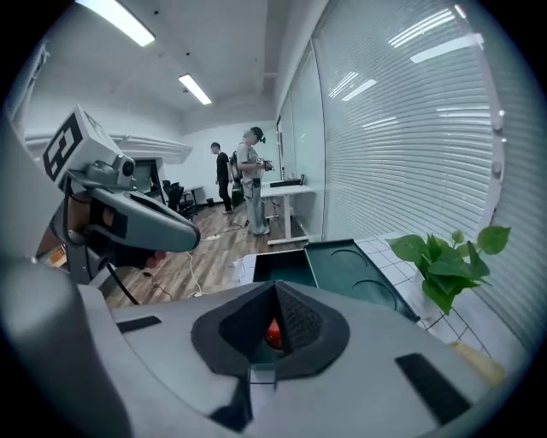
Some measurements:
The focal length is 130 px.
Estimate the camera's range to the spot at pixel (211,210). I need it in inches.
145.5in
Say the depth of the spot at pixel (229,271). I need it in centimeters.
140.5cm
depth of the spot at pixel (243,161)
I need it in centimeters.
160.4cm
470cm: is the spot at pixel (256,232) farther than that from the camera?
no
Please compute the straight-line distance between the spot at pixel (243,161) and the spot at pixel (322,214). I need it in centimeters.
120.6cm
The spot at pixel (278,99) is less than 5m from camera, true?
yes
